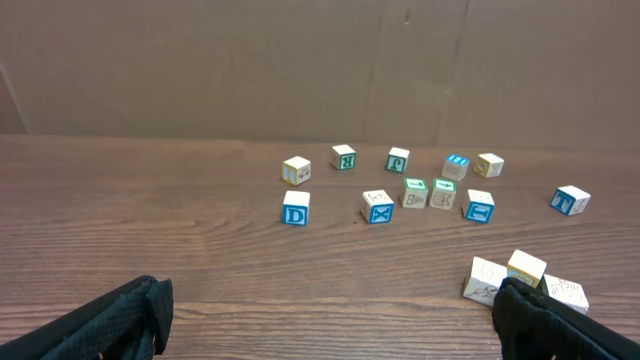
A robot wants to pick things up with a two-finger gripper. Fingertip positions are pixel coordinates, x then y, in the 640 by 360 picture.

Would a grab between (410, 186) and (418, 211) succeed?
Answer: Yes

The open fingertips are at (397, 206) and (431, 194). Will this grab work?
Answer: No

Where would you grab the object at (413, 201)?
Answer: [[398, 184], [407, 211]]

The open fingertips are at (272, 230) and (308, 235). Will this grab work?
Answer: No

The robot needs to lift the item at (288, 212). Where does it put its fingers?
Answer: [[276, 211], [317, 216]]

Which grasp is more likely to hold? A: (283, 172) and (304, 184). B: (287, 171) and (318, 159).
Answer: A

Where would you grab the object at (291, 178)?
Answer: [[275, 176], [317, 177]]

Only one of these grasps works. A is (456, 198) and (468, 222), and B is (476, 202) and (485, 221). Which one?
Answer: B

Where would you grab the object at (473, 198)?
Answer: [[460, 195], [494, 228]]

